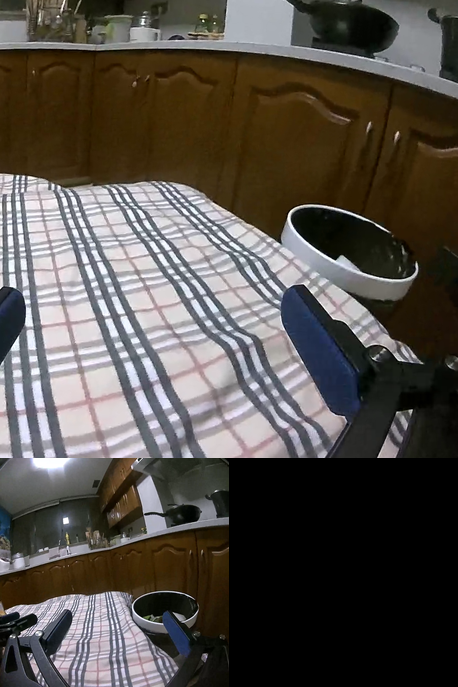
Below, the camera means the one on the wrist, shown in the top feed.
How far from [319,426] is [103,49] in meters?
1.56

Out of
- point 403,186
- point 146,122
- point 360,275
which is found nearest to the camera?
point 360,275

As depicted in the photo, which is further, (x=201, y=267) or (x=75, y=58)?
(x=75, y=58)

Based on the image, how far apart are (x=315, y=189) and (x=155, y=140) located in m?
0.66

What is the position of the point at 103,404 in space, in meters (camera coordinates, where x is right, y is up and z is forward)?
(-0.071, -0.115, 0.167)

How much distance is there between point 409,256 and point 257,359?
288mm

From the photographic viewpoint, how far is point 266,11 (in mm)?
995

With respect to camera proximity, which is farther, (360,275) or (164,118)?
(164,118)

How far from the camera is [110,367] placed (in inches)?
7.60

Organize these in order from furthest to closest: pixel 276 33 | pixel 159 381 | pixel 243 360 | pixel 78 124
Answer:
1. pixel 78 124
2. pixel 276 33
3. pixel 243 360
4. pixel 159 381

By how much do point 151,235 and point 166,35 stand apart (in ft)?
5.70

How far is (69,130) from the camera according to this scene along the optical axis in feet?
4.50

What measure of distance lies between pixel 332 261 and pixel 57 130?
1459mm

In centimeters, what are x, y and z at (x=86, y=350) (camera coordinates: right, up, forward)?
(-9.9, -9.2, 20.1)

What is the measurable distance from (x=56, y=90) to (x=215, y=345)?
146.7 centimetres

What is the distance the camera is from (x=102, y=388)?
0.18 m

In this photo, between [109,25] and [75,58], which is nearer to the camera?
[75,58]

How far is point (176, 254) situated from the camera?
33.7cm

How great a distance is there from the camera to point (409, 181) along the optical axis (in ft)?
2.03

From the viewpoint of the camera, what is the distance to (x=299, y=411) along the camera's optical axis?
193mm

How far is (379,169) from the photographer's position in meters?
0.66

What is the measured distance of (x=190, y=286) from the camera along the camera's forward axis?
29.3 centimetres

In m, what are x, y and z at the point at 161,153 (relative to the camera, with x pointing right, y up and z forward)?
(-0.252, 0.283, 1.138)
